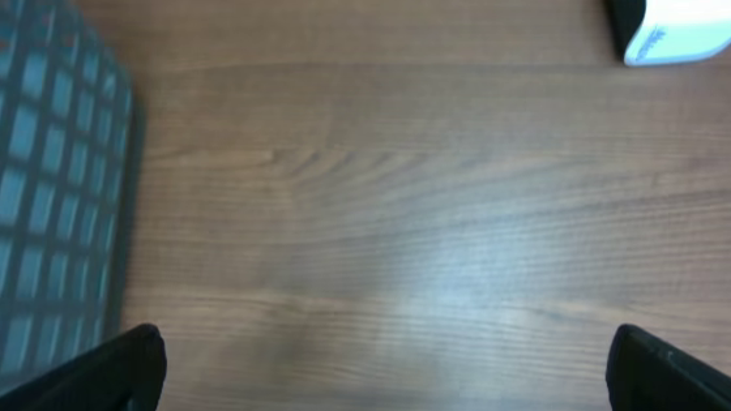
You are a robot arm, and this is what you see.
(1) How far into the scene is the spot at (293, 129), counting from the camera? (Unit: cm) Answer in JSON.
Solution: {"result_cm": 38.2}
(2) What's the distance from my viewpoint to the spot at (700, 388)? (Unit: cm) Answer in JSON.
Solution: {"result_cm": 6.4}
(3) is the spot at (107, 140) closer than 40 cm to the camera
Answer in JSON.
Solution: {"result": true}
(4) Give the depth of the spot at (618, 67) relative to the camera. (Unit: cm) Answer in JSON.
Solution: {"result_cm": 37.3}
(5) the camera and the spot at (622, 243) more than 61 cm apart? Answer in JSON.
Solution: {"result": false}
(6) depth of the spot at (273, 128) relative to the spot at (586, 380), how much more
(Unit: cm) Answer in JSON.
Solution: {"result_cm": 7.3}
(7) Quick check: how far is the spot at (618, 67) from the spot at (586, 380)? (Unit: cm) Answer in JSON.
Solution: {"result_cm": 27.2}
